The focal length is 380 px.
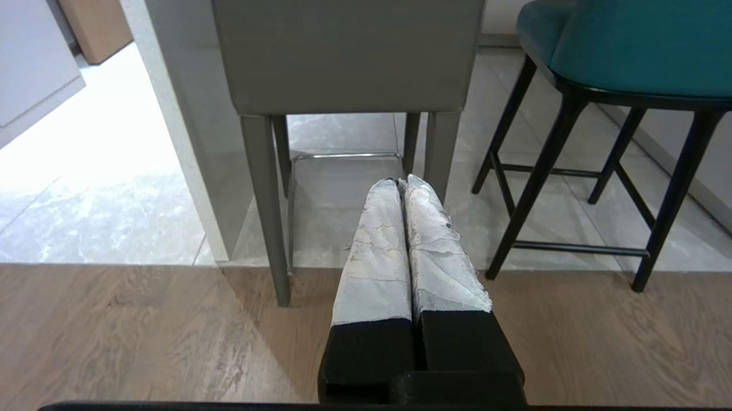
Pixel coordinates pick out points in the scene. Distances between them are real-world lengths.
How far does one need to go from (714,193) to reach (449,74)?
3.698 feet

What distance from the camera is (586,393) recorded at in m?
0.79

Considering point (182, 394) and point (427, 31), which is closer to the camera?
point (427, 31)

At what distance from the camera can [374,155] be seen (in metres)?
1.44

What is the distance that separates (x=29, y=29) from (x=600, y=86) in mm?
2050

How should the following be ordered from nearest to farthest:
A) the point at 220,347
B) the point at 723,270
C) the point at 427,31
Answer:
the point at 427,31 < the point at 220,347 < the point at 723,270

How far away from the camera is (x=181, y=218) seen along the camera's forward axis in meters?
1.16

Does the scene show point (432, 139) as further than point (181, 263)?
No

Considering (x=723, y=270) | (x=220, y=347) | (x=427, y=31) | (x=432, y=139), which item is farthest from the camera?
(x=723, y=270)

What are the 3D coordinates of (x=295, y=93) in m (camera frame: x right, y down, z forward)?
(-0.108, -0.172, 0.576)

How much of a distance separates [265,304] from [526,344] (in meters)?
0.64

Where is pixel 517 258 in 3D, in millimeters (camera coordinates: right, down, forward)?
(434, 152, 1077)

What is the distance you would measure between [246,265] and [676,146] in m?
1.48

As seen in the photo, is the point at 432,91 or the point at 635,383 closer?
the point at 432,91

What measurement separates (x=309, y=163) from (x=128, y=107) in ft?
3.15

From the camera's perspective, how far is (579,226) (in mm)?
1183

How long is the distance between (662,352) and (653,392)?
118 millimetres

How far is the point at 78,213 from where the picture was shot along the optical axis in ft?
3.79

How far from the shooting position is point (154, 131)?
5.077 ft

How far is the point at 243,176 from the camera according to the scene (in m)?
1.15

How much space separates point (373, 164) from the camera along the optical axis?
1.40 metres

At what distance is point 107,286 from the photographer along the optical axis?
96.1cm

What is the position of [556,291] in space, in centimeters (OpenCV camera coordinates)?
(50.5, 22.9, 99.2)
